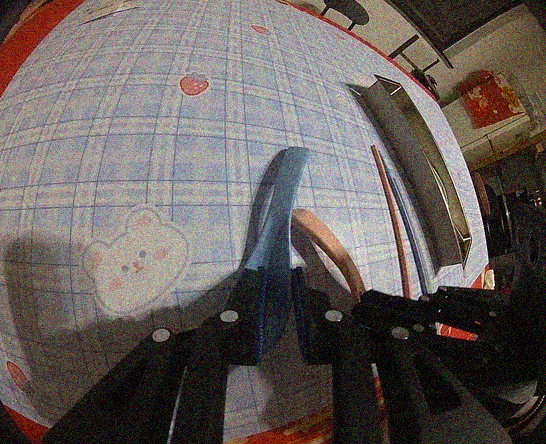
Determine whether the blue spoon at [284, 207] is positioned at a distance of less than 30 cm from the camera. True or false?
True
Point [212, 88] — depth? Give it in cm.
Around 15.2 cm
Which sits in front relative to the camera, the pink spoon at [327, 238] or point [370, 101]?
The pink spoon at [327, 238]
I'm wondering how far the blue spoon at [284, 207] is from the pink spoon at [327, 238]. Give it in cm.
Around 3.5 cm
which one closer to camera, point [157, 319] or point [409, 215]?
Point [157, 319]
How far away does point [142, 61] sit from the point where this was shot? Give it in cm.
Around 12.8 cm
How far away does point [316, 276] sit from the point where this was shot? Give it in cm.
Around 15.1 cm
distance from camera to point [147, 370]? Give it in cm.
Around 4.7 cm
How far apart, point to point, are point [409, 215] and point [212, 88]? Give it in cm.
Around 24.7 cm
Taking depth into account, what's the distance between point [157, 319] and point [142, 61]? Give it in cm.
Around 20.2 cm
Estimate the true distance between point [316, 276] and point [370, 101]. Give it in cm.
Around 24.9 cm
